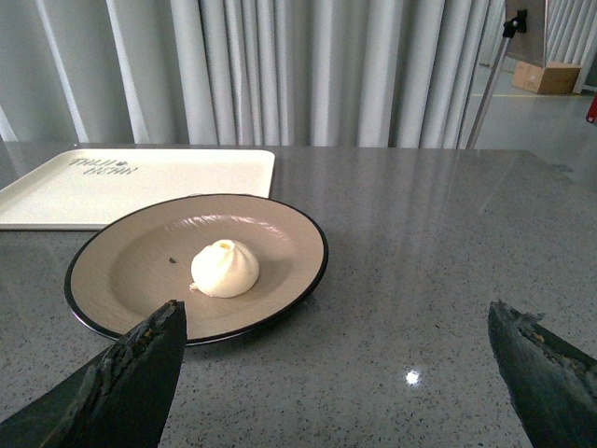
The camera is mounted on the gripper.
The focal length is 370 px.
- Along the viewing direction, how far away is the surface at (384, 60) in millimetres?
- 661mm
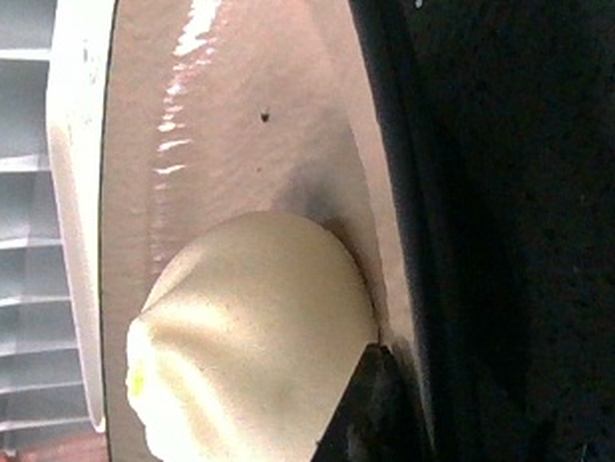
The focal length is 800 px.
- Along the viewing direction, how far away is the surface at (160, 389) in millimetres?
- 131mm
